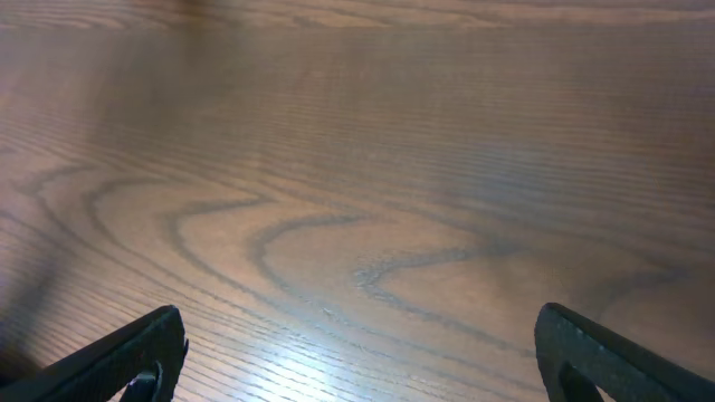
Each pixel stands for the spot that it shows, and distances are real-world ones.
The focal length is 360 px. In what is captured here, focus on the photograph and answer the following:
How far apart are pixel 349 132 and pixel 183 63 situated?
220 mm

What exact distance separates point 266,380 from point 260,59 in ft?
0.947

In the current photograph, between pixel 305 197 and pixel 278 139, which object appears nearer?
pixel 305 197

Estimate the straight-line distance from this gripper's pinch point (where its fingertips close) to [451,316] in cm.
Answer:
16.2

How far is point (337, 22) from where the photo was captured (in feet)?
1.136

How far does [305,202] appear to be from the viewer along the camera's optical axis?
29.4 centimetres

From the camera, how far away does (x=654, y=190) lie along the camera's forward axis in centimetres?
22.7

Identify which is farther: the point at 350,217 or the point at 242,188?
the point at 242,188

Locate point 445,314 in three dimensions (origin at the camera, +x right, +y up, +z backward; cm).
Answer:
(6.0, -7.6, -23.9)

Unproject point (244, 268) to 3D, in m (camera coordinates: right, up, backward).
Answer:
(-0.089, -0.056, -0.291)

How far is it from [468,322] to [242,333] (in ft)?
0.543

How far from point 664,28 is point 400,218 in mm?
232

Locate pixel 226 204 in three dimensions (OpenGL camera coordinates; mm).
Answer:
(-111, -5, -316)

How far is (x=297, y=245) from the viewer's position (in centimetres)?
28.5

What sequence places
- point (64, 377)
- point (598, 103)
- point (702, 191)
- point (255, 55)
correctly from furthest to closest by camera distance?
point (255, 55) → point (598, 103) → point (702, 191) → point (64, 377)

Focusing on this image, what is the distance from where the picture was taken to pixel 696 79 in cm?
24.0

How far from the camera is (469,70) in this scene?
291mm

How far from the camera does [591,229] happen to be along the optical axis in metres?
0.230

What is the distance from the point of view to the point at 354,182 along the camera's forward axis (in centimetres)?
28.8

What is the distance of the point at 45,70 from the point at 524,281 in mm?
596

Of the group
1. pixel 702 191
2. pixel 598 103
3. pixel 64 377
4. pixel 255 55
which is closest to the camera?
pixel 64 377

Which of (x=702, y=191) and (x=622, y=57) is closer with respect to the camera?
(x=702, y=191)

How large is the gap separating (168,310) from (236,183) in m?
0.240

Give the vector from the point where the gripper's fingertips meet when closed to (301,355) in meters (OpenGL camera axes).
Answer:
(-0.038, -0.077, -0.163)

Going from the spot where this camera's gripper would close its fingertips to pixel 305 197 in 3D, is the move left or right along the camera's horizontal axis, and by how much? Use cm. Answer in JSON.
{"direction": "left", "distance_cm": 3.9}

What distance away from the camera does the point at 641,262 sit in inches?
8.54

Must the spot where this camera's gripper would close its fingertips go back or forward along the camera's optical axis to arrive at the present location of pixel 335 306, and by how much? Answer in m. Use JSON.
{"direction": "forward", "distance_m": 0.167}
